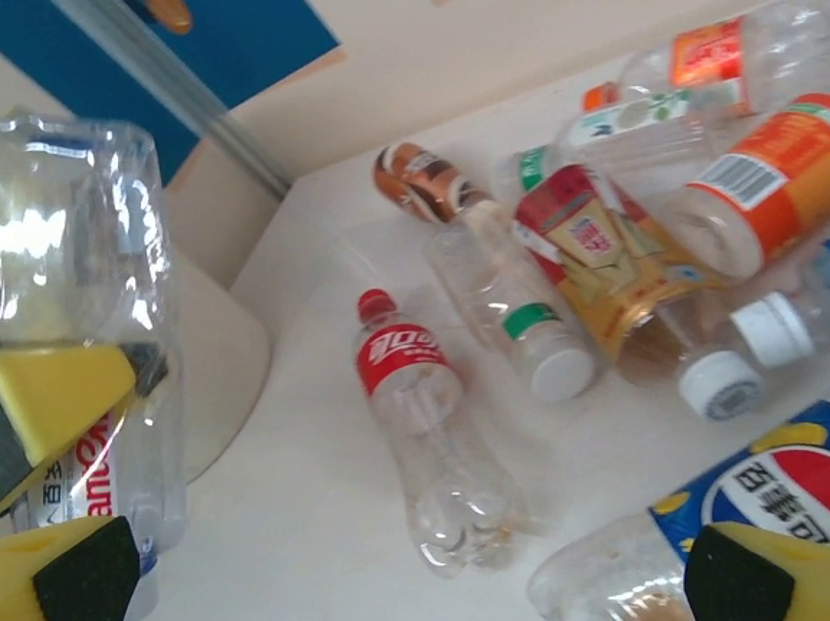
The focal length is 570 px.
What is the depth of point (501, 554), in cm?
30.9
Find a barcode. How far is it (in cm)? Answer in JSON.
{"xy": [742, 178], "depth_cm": 27.0}
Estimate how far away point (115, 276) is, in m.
0.189
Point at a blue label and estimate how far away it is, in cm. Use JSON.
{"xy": [797, 482], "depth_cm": 19.0}
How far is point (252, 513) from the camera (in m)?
0.464
